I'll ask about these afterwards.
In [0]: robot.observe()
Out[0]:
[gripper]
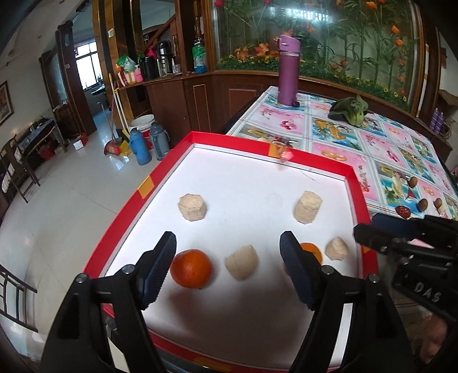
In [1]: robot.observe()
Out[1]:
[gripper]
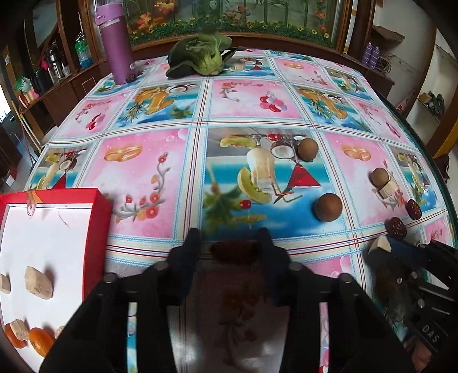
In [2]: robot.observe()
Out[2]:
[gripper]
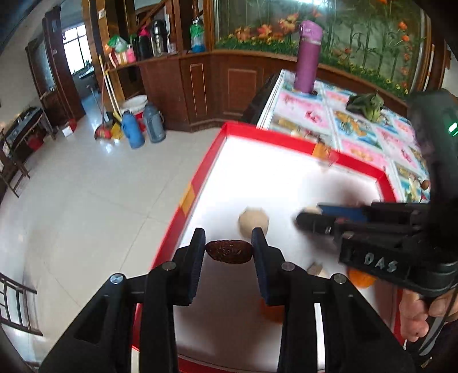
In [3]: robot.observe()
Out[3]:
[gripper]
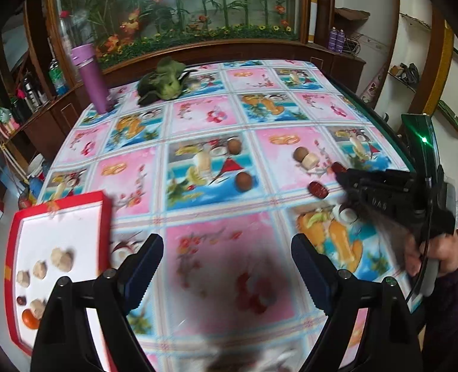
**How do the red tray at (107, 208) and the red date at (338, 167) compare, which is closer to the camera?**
red tray

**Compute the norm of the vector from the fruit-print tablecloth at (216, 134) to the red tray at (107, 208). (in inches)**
8.1

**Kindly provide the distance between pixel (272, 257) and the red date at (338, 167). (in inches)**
7.0

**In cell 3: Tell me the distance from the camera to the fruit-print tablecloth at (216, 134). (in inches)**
11.7

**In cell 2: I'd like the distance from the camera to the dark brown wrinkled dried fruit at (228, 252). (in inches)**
4.3

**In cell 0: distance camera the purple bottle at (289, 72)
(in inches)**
15.8

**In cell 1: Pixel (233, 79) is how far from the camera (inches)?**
10.7

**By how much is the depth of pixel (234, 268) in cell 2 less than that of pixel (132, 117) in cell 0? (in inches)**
60.2

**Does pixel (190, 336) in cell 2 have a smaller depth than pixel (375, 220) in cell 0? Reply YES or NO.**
YES

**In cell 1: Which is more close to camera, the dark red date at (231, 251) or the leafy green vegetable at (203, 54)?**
dark red date

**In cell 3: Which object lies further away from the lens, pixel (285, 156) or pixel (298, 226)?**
pixel (285, 156)

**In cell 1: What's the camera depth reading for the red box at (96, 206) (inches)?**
4.3

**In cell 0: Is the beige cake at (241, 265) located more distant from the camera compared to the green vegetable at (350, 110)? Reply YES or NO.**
NO

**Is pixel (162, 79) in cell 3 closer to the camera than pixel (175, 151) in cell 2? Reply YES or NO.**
YES

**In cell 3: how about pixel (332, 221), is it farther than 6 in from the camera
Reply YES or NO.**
YES

